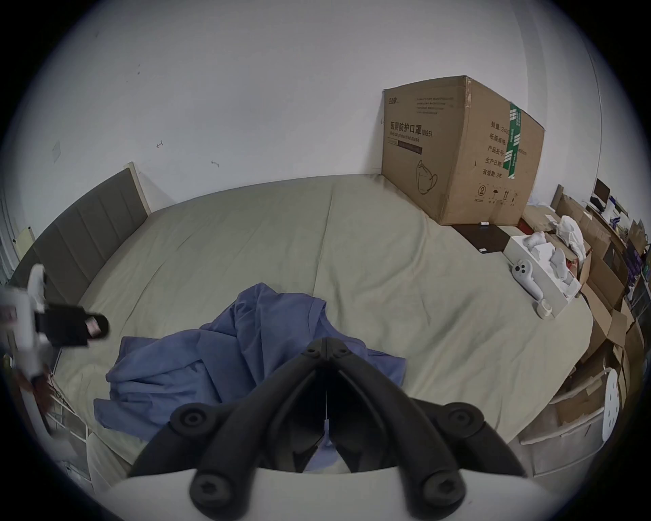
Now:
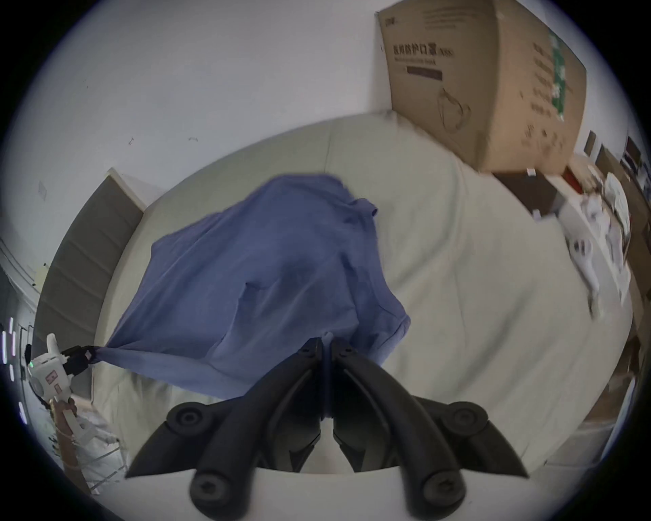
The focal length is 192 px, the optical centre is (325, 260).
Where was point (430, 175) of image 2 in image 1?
[403, 223]
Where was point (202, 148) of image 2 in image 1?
[219, 174]
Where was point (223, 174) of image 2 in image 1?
[237, 201]
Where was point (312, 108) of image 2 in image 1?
[318, 163]
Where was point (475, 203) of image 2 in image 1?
[434, 242]
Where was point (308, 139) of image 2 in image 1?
[312, 188]
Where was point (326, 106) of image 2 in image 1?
[329, 164]
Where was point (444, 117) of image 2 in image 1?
[419, 183]
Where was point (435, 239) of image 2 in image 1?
[404, 261]
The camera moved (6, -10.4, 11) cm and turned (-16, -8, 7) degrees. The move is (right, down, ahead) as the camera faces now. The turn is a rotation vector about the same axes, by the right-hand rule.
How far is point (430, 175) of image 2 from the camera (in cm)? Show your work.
Match in image 1: (403, 223)
Lens distortion: too large to triangulate
Depth ~ 35.9 cm
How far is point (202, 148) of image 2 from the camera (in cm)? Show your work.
Match in image 1: (219, 174)
Lens distortion: too large to triangulate
Depth ~ 71.2 cm
